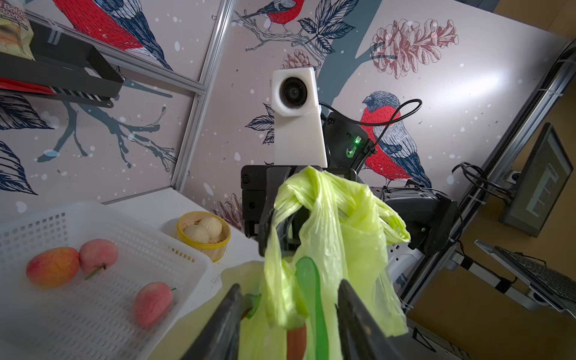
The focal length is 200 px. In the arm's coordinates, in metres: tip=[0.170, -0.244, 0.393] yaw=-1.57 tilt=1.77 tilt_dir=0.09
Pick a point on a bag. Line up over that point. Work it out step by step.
Bag: pixel (336, 236)
Going straight down, the gripper lands at: (286, 290)
Error right in the picture ~ 0.020 m
Error up in the picture ~ 0.020 m
Picture right, in the arm's axes = (cos(yaw), sin(yaw)) = (cos(-1.57), sin(-1.57)) = (0.001, -1.000)
Picture up, in the arm's axes = (-sin(yaw), cos(yaw)) = (1.000, 0.001)
Move = error right * picture right + error up * picture up = 0.020 * (0.001, -1.000) + 0.020 * (1.000, 0.001) = (0.020, -0.020) m
Target = tip + move = (0.170, -0.244) + (0.020, -0.020) = (0.190, -0.264) m
Distance to move = sqrt(0.020**2 + (-0.020)**2) = 0.028 m
Lined up before moving (within 0.02 m)? 0.028 >= 0.02, so no
